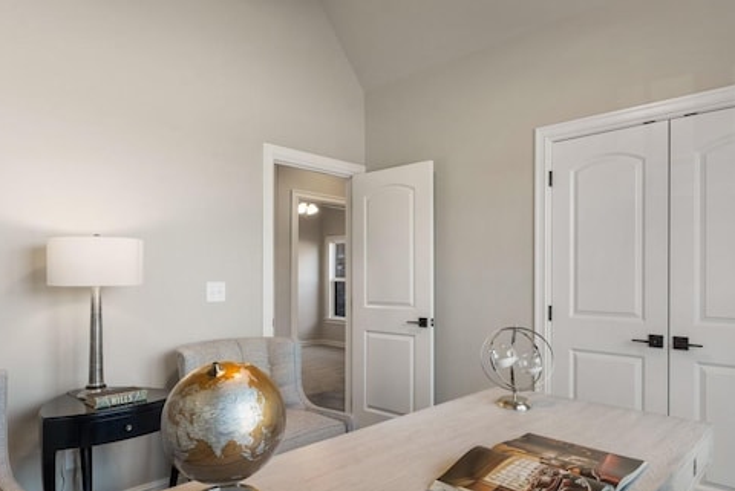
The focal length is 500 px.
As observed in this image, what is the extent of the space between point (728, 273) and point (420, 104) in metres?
2.27

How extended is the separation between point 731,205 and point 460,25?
1964 mm

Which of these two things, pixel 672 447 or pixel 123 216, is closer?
pixel 672 447

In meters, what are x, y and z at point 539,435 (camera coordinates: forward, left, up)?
(1.33, -0.48, -0.53)

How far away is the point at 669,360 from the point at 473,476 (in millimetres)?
1968

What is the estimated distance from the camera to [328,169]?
3.80 m

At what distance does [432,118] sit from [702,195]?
1.83 meters

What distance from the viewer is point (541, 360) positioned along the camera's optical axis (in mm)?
1718

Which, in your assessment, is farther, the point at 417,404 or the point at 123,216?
the point at 417,404

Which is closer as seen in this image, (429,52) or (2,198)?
(2,198)

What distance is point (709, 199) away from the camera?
2406mm

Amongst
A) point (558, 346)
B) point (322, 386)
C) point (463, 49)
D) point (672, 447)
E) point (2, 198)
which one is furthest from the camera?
point (322, 386)

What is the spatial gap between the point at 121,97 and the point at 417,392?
101 inches

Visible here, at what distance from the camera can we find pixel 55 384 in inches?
97.3

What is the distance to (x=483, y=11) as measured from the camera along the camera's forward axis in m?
3.19

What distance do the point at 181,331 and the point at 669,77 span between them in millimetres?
3009

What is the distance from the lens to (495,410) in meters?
1.61

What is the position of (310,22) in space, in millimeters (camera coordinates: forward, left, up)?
(3766, 414, 1627)

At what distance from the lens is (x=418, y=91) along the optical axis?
374 cm

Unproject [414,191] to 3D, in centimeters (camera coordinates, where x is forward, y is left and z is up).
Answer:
(354, -34, 37)

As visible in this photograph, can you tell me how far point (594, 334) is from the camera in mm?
2755

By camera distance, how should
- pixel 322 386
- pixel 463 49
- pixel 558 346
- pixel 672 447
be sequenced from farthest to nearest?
pixel 322 386 → pixel 463 49 → pixel 558 346 → pixel 672 447

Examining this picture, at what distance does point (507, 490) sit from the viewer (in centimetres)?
96
